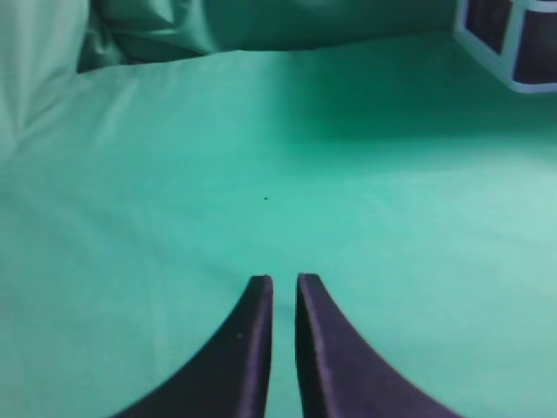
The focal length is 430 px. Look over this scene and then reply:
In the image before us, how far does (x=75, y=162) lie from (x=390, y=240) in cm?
34.8

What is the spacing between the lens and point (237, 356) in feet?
0.255

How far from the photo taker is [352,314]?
287 mm

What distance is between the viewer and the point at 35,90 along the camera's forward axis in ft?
1.844

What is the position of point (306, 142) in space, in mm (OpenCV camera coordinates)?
(31, -58, 472)

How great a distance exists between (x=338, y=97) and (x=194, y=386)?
1.708ft

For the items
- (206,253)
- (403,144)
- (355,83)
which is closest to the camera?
(206,253)

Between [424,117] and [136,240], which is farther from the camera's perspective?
[424,117]

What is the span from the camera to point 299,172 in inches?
16.75

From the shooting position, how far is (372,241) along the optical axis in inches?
13.39

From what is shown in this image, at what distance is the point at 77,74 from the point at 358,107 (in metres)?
0.464

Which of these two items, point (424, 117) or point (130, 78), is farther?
point (130, 78)

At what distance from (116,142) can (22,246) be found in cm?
17.4

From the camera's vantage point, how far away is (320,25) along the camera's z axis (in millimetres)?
689

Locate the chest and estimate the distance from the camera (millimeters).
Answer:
(522, 44), 504 millimeters

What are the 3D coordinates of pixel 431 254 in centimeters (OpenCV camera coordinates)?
(11.5, 4.5, 32.4)

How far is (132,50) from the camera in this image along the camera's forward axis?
0.716 meters

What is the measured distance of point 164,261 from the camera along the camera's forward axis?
34.2 centimetres
